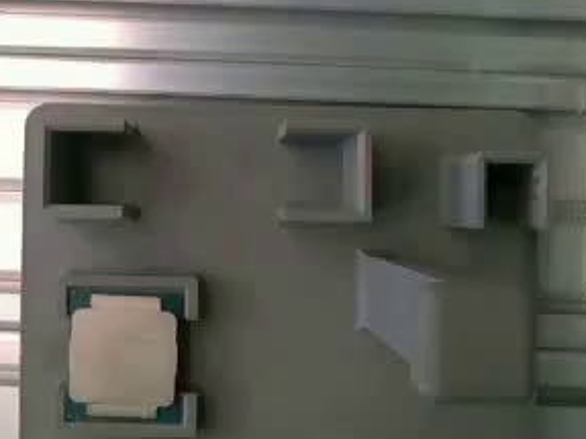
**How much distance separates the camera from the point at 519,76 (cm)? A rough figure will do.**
~36 centimetres

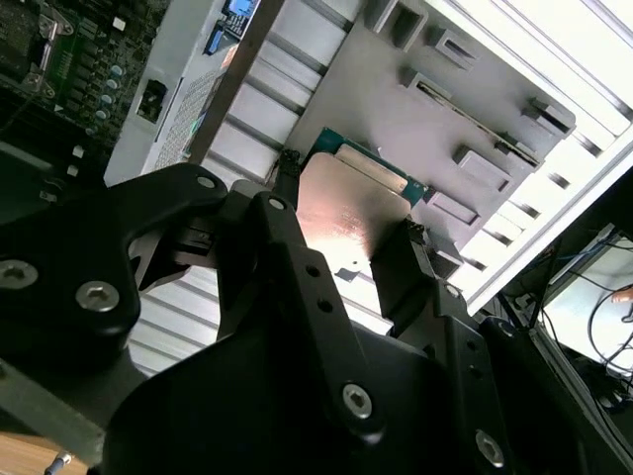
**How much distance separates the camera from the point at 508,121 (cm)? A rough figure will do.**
~35 centimetres

